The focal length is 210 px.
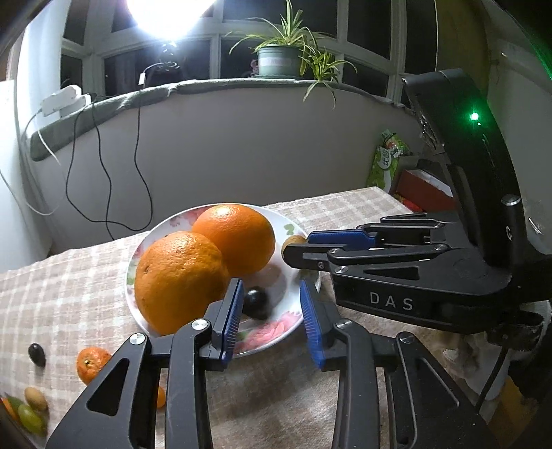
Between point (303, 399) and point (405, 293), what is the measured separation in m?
0.113

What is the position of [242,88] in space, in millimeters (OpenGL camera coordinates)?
(-72, 342, -428)

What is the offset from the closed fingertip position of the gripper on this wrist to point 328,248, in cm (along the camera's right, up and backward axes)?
(3.6, 2.3, -0.2)

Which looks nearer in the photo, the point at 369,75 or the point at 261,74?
the point at 261,74

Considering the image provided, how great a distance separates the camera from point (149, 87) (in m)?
0.364

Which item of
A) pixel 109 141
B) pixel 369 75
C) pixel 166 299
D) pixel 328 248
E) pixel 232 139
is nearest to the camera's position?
pixel 166 299

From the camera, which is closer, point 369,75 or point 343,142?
point 343,142

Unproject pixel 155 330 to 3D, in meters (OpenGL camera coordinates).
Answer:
(-0.076, -0.066, -0.112)

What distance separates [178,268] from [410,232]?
0.150 m

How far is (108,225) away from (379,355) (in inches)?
23.80

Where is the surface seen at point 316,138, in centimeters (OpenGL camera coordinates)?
(13.4, 27.9, -59.8)

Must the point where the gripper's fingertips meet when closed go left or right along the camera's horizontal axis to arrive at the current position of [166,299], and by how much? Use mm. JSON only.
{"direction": "left", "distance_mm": 58}

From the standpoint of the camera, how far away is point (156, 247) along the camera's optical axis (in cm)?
12.1

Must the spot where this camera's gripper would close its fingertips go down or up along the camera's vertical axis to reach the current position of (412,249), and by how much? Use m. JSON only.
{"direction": "up", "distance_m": 0.025}

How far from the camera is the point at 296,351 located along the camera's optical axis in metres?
0.147

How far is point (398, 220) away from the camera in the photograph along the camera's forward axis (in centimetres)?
14.5

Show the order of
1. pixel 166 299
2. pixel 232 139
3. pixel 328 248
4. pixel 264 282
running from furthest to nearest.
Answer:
pixel 232 139
pixel 264 282
pixel 328 248
pixel 166 299

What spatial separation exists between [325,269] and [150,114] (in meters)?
0.481

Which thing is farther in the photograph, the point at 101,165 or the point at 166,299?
the point at 101,165

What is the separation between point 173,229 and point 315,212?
0.636 feet

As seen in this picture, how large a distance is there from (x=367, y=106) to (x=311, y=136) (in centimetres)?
26.2

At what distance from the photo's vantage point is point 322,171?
2.253ft

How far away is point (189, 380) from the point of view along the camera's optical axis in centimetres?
4.6

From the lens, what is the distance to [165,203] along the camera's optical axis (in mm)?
516

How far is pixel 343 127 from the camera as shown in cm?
61.2

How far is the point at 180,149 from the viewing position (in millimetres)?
454

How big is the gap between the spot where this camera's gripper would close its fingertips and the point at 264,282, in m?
0.065
